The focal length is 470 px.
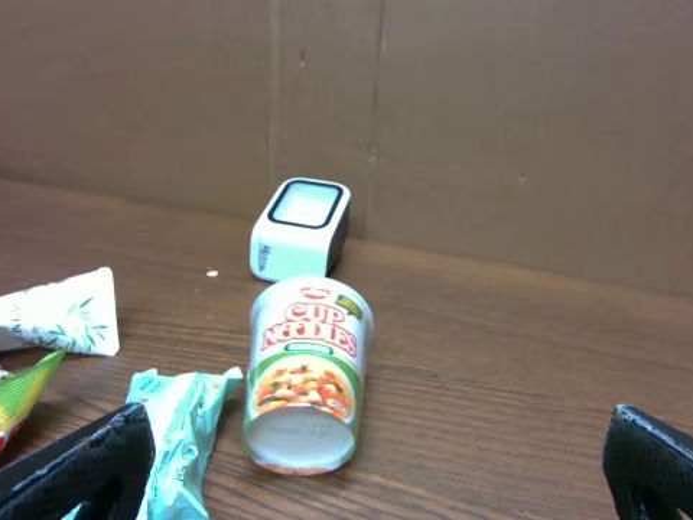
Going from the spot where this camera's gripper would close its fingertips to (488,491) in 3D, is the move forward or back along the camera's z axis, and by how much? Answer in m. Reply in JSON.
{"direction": "forward", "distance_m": 0.202}

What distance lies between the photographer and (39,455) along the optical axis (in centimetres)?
7.3

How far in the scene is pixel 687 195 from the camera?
0.522 metres

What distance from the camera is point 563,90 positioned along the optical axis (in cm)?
52.1

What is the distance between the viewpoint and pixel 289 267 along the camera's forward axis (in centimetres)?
52.2

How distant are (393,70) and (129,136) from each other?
415 mm

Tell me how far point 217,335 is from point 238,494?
17.3 cm

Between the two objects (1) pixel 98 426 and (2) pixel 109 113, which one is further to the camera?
(2) pixel 109 113

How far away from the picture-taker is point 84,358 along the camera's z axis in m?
0.400

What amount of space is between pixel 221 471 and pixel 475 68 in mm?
489

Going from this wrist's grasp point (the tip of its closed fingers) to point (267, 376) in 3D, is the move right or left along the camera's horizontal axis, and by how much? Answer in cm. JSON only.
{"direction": "left", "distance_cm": 5.3}

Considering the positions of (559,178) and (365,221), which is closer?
(559,178)

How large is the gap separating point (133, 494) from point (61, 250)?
57.6 centimetres

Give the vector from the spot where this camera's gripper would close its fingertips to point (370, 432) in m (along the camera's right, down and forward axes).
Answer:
(0.012, 0.091, 0.245)

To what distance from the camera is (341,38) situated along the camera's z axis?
573 mm

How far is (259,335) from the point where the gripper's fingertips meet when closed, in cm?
23.5

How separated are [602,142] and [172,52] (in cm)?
56.8

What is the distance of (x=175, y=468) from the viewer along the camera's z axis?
26.4cm

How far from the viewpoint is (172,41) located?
0.643 metres

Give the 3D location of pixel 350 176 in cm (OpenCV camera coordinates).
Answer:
(0.6, -11.3, 64.1)

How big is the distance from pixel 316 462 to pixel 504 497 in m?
0.123

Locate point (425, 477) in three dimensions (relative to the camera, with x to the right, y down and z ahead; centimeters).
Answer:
(5.2, 14.3, 30.6)

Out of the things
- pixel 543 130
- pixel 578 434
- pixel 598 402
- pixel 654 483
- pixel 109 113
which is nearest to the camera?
pixel 654 483

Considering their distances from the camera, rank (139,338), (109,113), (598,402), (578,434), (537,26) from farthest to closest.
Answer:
(109,113)
(537,26)
(139,338)
(598,402)
(578,434)

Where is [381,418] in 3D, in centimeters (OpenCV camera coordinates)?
(2.7, 11.9, 35.3)

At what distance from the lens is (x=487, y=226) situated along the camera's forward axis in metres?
0.609
